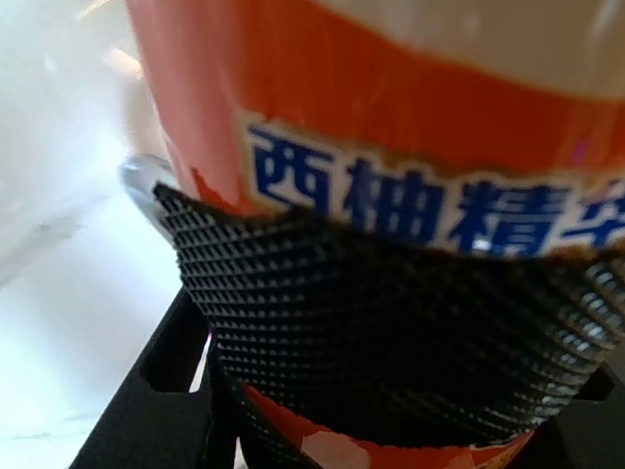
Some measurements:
The estimated depth of the point at (180, 444) from the camera is 79mm.
The estimated depth of the point at (110, 430) from the camera is 81mm.
The estimated depth of the point at (581, 453) from the camera is 77mm.
The estimated depth of the point at (64, 156) from the camera is 406mm.
The estimated depth of the point at (76, 171) from the camera is 417mm.
The estimated depth of the point at (104, 108) from the camera is 405mm.
The camera sees the point at (81, 344) at a depth of 492mm.
